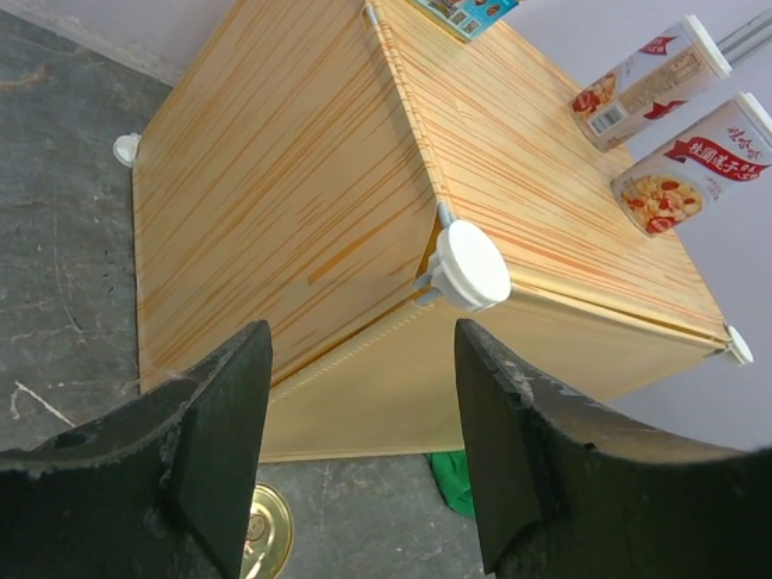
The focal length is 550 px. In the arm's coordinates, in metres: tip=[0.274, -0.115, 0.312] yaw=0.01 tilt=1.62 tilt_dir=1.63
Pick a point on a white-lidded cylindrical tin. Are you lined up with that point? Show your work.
White-lidded cylindrical tin: pixel (726, 150)
Going straight down, the gripper lands at: (13, 567)
Offset right in the image ≈ 0.293 m
Offset up in the image ≈ 0.264 m
Image right, in the arm's axes = (cos(yaw), sin(yaw)) = (cos(0.01), sin(0.01)) = (1.000, 0.010)
Image up, in the arm's axes = (-sin(yaw), cos(yaw)) = (-0.010, 1.000)
Move = offset right * image right + offset up * image up = 0.293 * (1.000, 0.010) + 0.264 * (-0.010, 1.000) = (0.290, 0.267) m
Target = tip + move = (0.274, -0.115) + (0.290, 0.267) = (0.564, 0.152) m
Length of the move = sqrt(0.290^2 + 0.267^2) = 0.394 m
Lined up (within 0.02 m)? 0.394 >= 0.02, so no
